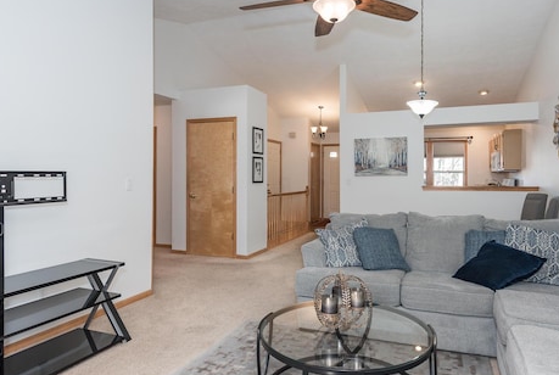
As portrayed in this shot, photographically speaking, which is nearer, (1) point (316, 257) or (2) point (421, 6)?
(1) point (316, 257)

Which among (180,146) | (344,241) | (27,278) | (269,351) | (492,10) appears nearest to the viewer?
(269,351)

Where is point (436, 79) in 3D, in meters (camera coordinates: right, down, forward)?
(2.60, -1.78, 6.36)

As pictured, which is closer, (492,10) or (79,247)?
(79,247)

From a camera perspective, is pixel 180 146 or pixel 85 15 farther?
pixel 180 146

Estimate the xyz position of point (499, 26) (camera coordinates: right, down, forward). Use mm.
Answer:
(2880, -2104, 4958)

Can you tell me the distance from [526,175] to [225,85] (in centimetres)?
515

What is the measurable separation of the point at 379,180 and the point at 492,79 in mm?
2642

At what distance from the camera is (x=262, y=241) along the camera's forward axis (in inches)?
249

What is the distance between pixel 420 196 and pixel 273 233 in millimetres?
2625

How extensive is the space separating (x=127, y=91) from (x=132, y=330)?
2171 mm

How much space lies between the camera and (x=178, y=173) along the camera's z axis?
247 inches

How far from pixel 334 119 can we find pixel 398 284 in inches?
258

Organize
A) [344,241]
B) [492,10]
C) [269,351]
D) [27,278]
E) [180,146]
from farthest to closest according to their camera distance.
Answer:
1. [180,146]
2. [492,10]
3. [344,241]
4. [27,278]
5. [269,351]

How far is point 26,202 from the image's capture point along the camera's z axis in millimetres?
2841

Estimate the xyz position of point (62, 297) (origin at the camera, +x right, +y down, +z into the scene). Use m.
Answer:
(-1.58, 0.81, 3.02)

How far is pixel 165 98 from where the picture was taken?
5927mm

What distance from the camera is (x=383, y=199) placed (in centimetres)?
584

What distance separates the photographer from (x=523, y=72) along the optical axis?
5.91m

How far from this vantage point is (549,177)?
4.58m

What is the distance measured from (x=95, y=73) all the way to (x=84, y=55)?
17cm

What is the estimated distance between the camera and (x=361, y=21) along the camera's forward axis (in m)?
5.30

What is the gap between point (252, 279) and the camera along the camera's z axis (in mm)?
4745
